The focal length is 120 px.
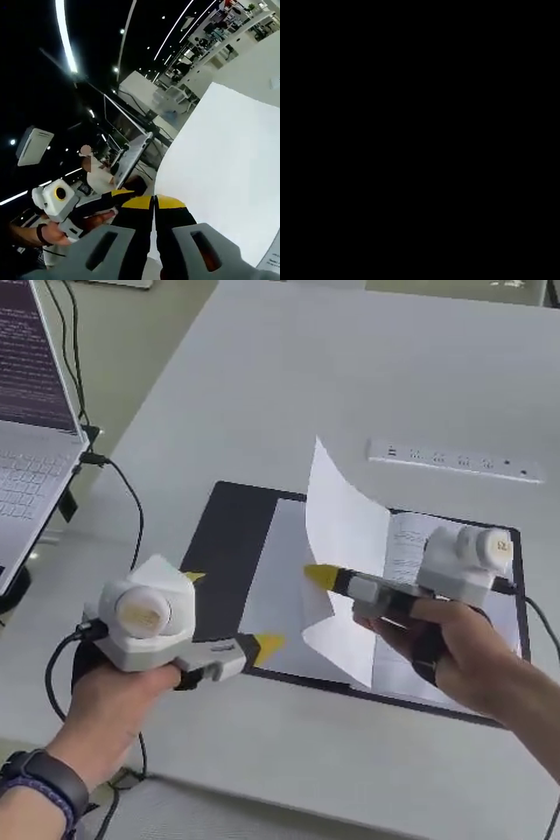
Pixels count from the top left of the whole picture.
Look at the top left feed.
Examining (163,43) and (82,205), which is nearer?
(82,205)

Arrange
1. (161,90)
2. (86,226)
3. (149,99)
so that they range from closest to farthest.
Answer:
(86,226) → (161,90) → (149,99)

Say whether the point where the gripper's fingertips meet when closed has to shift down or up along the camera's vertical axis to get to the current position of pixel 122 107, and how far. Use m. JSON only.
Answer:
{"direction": "up", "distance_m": 0.192}

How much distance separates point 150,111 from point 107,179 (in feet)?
10.711

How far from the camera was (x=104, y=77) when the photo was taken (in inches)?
146.61

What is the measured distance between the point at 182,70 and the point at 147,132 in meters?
4.597

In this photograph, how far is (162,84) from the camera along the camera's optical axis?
4435mm

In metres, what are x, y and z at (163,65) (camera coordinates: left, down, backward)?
(-0.895, -3.120, -4.421)

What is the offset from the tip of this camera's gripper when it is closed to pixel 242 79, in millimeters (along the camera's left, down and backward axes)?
(-394, -319, -203)

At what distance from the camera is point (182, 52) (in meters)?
3.746

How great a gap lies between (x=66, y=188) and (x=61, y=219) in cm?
6.3

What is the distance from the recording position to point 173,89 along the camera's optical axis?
2.931 m

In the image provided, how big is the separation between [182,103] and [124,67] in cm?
258.6

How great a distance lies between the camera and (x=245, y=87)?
0.281m

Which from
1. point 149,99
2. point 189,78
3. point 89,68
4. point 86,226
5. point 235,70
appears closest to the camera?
point 86,226

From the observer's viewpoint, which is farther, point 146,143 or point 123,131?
point 123,131

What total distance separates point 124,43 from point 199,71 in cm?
220.9

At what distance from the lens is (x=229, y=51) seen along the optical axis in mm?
2802

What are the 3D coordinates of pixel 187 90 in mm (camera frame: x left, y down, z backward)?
(-1159, -1240, -2734)

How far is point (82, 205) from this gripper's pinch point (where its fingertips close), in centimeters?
15.5

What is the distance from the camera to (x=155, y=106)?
415.8cm

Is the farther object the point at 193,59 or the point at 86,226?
the point at 193,59

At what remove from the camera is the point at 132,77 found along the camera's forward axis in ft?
14.539

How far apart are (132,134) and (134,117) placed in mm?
153

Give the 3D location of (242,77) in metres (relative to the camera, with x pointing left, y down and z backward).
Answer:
(-0.423, -0.271, -0.330)

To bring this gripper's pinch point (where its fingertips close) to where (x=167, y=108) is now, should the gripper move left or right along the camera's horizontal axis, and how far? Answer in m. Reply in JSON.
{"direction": "right", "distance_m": 0.852}

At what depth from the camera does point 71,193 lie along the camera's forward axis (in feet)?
0.640
